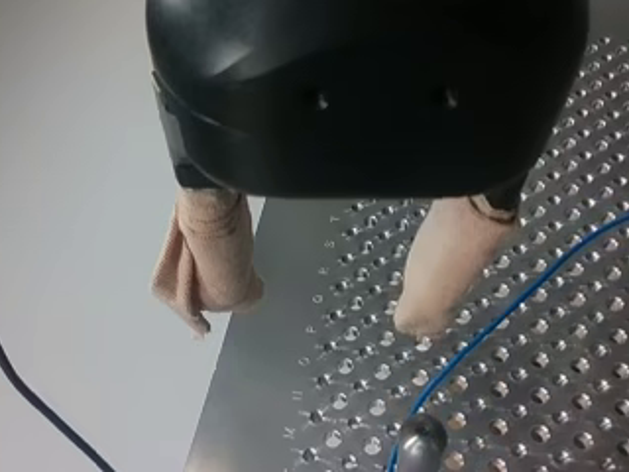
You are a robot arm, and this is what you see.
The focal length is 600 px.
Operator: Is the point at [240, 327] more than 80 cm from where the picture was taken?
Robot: no
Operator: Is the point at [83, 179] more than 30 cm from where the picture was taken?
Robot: yes
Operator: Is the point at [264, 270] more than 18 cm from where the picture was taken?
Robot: yes
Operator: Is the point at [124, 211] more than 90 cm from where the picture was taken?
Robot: no
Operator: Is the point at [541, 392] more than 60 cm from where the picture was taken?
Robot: no
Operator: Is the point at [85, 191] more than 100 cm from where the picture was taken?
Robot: no
